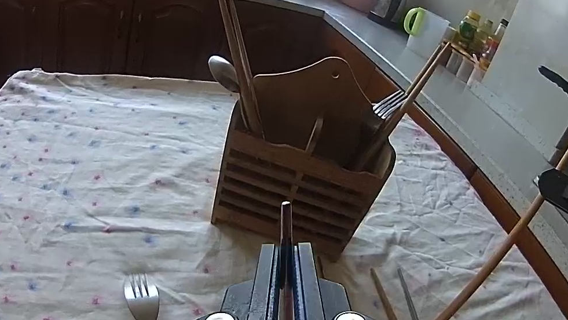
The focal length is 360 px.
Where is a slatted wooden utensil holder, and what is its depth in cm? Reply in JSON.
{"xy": [261, 175], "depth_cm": 32.5}
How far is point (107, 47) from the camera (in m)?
1.177
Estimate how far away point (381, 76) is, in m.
0.946
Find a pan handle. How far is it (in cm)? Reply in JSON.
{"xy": [548, 73], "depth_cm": 61.0}
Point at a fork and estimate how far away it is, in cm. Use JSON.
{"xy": [142, 298], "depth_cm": 25.9}
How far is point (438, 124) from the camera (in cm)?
75.1
